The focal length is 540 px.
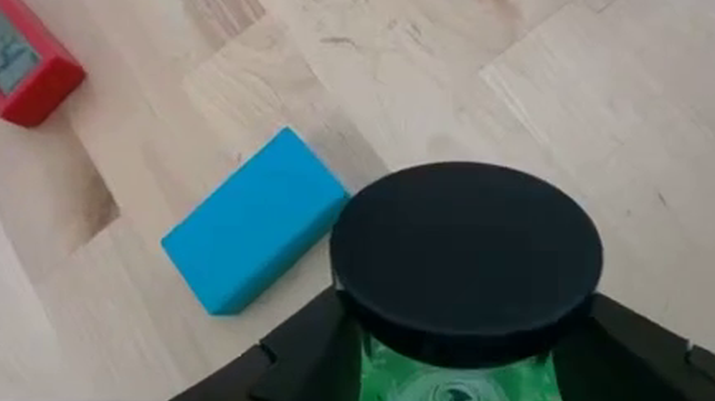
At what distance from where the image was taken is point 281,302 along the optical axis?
20.1 centimetres

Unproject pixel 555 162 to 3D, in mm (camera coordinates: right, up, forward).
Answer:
(72, 14, 188)

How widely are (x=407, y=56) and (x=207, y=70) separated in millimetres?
85

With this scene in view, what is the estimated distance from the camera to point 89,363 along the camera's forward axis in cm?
21.5

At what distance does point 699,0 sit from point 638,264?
0.10 meters

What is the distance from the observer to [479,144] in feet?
0.65

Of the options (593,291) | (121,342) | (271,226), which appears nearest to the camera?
(593,291)

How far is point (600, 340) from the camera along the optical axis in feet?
0.26

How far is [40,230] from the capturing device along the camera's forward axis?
0.766 ft

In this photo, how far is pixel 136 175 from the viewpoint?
0.23 metres

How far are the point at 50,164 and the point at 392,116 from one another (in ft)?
0.49

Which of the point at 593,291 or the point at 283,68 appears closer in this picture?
the point at 593,291

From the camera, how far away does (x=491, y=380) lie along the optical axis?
3.16 inches

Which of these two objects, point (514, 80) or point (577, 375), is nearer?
point (577, 375)

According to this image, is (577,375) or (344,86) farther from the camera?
(344,86)

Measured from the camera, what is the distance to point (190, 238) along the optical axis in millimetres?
198

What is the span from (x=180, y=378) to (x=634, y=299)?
0.17 metres

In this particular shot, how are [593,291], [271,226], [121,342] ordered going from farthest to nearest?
[121,342], [271,226], [593,291]

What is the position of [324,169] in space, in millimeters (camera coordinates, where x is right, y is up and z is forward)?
(-11, 11, 192)

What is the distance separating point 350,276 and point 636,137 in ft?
0.48

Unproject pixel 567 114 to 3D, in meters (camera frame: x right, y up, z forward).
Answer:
(0.077, 0.031, 0.191)

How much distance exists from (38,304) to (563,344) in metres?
0.21

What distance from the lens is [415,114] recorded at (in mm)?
205
